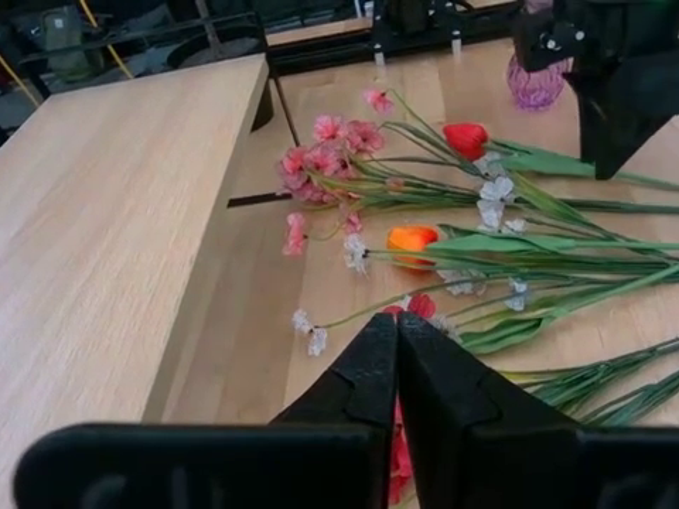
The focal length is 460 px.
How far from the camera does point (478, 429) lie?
0.058 meters

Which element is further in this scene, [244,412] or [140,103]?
[140,103]

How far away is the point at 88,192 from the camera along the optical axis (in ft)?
0.874

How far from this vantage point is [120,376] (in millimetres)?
167

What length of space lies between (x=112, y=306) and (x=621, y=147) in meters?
0.360

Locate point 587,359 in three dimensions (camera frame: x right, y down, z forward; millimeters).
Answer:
(159, 68, 286)

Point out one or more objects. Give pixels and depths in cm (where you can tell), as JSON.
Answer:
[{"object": "pink glass vase", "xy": [535, 82]}, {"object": "flowers", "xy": [461, 241], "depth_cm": 34.1}]

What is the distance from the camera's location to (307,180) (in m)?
0.444

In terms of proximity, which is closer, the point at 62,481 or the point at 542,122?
the point at 62,481

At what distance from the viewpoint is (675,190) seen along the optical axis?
0.372 metres

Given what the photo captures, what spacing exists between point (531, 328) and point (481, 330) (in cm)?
3.3

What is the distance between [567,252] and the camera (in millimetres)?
344

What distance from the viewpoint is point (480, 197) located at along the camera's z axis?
1.301 feet

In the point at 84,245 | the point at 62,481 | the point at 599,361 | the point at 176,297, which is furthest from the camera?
the point at 599,361

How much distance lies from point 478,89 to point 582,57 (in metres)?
0.220

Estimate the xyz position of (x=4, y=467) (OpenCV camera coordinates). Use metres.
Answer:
(-0.110, 0.070, 0.151)

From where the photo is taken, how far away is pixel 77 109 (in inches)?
14.52

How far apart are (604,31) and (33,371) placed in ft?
1.235
